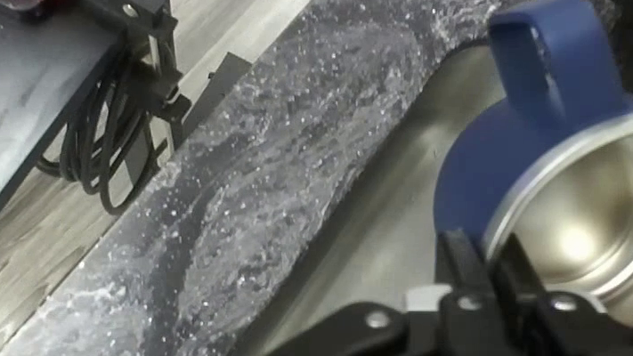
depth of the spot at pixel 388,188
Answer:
The distance between the lens and the spot at pixel 388,188 is 37.9 centimetres.
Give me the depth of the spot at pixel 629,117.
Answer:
Seen from the camera, the spot at pixel 629,117 lies at a depth of 14.2 centimetres.
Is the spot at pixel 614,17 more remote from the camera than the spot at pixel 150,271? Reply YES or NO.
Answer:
YES
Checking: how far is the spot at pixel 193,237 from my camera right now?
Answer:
The camera is separated from the spot at pixel 193,237 by 32.6 centimetres.
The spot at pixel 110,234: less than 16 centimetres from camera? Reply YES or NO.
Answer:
NO
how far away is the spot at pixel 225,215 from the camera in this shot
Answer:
The spot at pixel 225,215 sits 33.2 centimetres from the camera.
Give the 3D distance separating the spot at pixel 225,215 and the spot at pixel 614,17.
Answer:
Between the spot at pixel 225,215 and the spot at pixel 614,17, the distance is 27.1 centimetres.
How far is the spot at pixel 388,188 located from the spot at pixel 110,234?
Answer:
The estimated distance from the spot at pixel 110,234 to the spot at pixel 388,188 is 15.3 centimetres.
